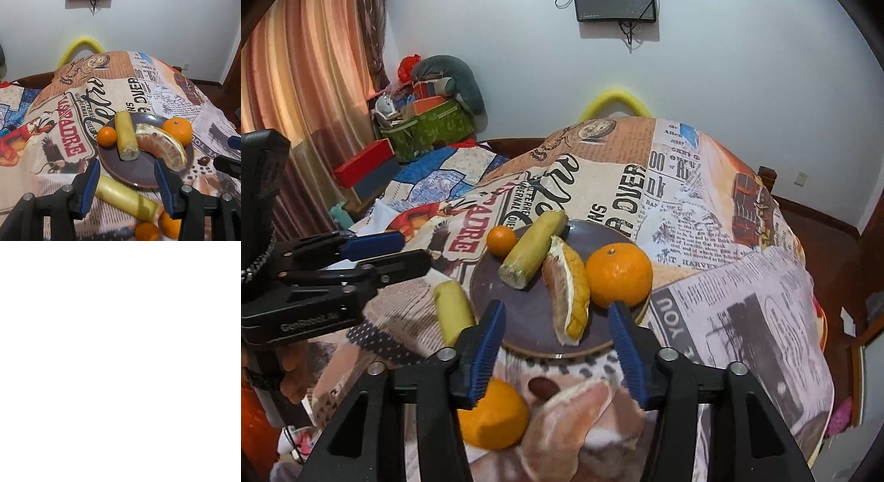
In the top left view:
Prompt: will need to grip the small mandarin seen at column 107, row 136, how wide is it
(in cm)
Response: 3.6 centimeters wide.

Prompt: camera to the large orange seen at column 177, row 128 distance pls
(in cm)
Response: Approximately 26.0 centimeters.

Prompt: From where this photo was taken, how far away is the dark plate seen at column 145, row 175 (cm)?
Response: Depth: 23.4 centimeters.

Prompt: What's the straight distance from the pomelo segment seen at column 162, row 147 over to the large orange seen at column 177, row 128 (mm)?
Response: About 51 millimeters.

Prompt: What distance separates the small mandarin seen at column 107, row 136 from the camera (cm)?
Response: Roughly 24.8 centimeters.

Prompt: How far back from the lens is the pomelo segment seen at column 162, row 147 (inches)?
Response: 9.6 inches or so.

